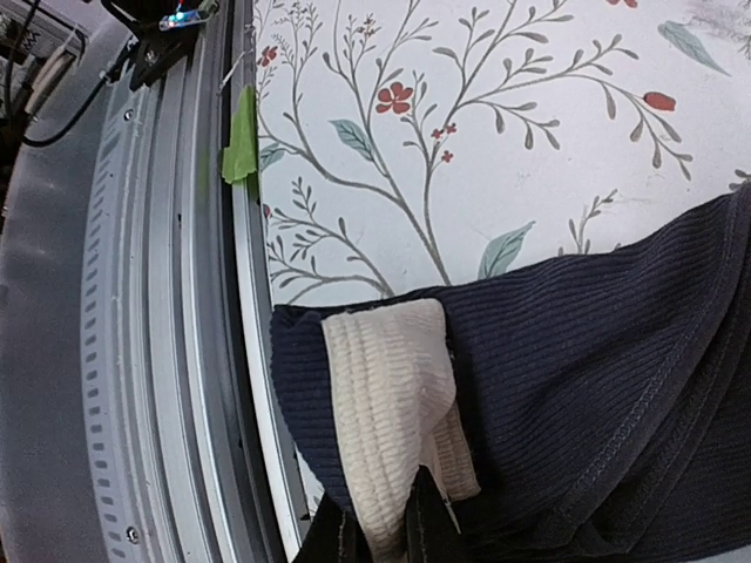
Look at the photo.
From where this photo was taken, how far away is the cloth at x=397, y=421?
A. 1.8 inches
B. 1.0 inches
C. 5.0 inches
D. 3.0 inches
D
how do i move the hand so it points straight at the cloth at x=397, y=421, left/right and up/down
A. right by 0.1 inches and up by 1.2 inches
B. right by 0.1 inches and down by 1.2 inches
A
